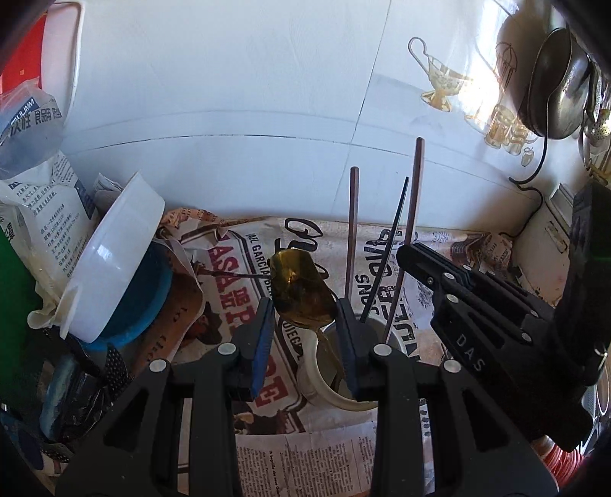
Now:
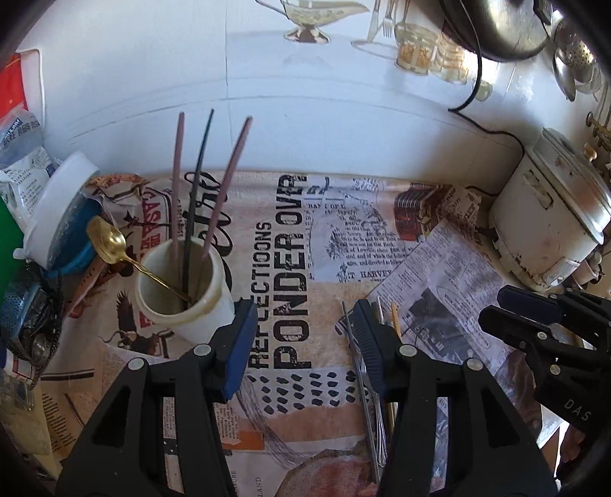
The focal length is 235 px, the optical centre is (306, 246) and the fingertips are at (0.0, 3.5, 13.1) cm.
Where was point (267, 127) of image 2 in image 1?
[376, 179]
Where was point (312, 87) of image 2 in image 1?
[425, 150]
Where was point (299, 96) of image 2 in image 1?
[414, 156]
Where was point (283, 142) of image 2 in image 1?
[386, 196]
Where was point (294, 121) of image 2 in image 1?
[401, 178]
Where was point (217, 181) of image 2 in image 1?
[320, 230]
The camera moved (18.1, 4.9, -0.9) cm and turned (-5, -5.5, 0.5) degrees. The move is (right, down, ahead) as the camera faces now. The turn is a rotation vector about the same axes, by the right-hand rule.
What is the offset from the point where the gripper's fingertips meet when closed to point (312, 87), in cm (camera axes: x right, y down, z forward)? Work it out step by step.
Match in image 1: (425, 150)
Lens distortion: too large to triangulate
Depth ≈ 25.4 cm
Right of the camera ≈ 0.8 cm
Down from the camera ≈ -20.5 cm
From the fingertips = (right, down, depth) - fingertips = (0.8, -20.5, 25.4) - (0.0, 3.5, 13.1) = (0.8, -24.0, 12.3) cm
Would the fingertips close on that exact spot? no
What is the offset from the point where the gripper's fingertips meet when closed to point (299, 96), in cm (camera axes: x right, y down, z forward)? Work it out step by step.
Match in image 1: (414, 156)
Lens distortion: too large to triangulate
Depth ≈ 26.3 cm
Right of the camera ≈ -0.8 cm
Down from the camera ≈ -19.7 cm
From the fingertips = (right, down, depth) - fingertips = (-0.8, -19.7, 26.3) - (0.0, 3.5, 13.1) = (-0.8, -23.2, 13.2) cm
Would the fingertips close on that exact spot? no
